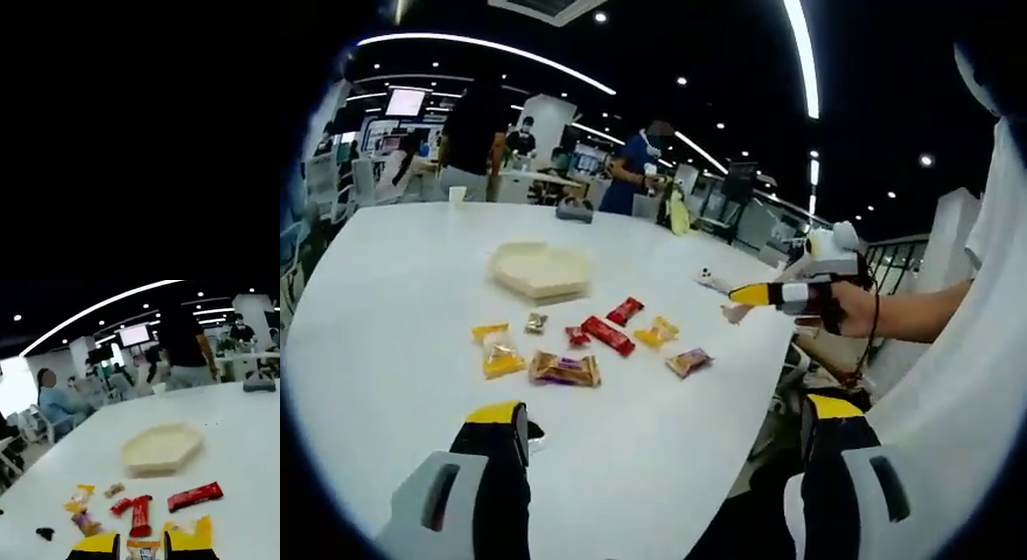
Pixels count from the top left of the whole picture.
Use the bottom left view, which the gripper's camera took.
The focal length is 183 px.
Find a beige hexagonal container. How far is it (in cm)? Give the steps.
Location: (160, 447)
Opposite edges: (121, 454), (200, 444)
Size in the image = √((200 - 121)² + (454 - 444)²) = 80 px
Actual size ≈ 20.6 cm
Depth = focal length × actual size / size in the image = 183 × 20.6 / 80 = 47.1 cm
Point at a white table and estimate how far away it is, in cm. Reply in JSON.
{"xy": [277, 519], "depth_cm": 20.0}
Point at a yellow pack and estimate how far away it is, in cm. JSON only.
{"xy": [80, 497], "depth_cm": 37.2}
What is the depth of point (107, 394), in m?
2.49
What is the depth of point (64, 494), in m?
0.43
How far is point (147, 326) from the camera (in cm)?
255.7
